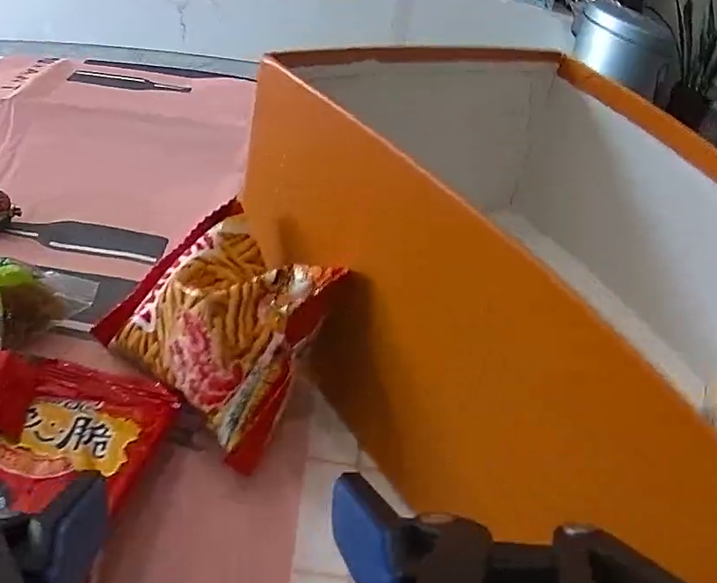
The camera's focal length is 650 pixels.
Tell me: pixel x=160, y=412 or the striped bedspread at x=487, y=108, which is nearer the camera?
No striped bedspread in this image.
